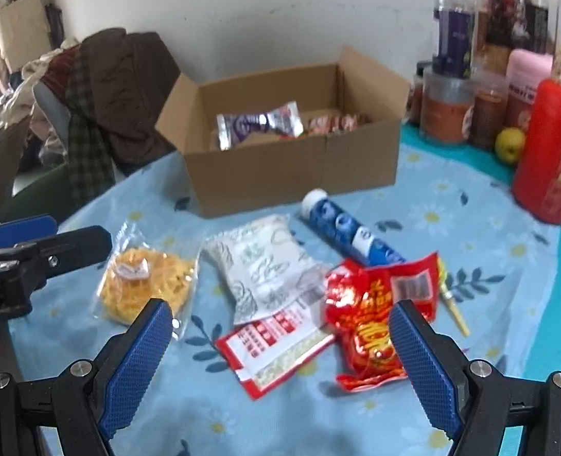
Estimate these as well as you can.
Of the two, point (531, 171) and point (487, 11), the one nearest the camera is point (531, 171).
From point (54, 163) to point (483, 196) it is 167.4 centimeters.
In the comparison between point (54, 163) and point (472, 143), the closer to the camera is point (472, 143).
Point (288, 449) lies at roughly 16.7 centimeters from the camera.
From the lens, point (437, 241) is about 28.1 centimeters away.
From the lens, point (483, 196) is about 31.9 centimeters away.
